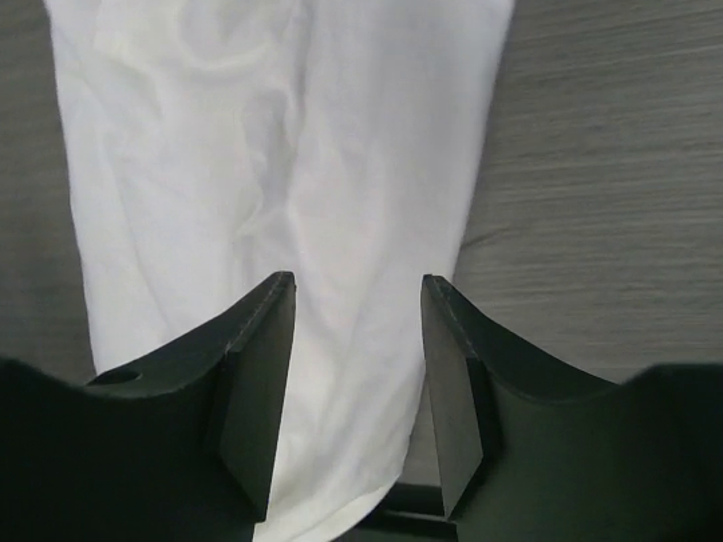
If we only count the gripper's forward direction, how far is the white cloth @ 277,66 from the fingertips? Still 120mm.
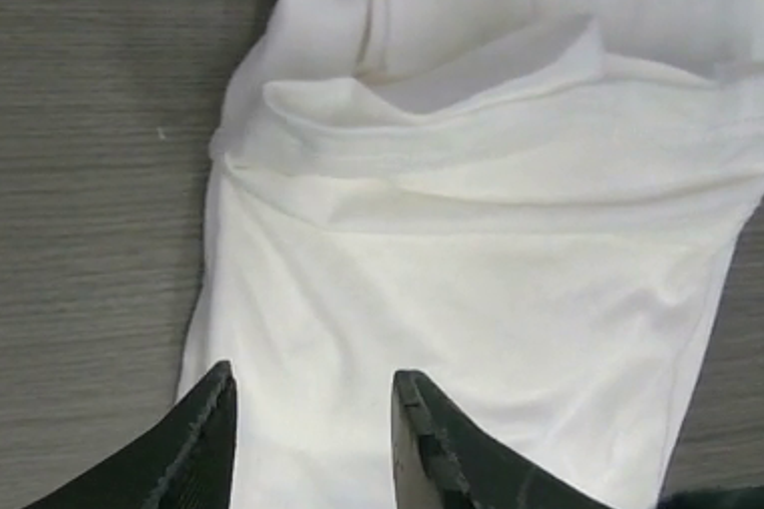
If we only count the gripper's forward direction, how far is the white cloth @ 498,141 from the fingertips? Still 96mm.
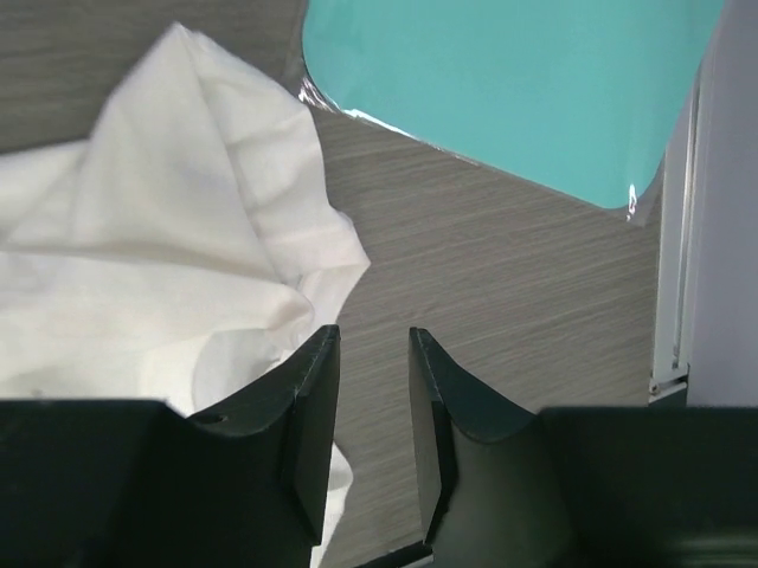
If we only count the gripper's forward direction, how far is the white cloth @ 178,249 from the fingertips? Still 77mm.
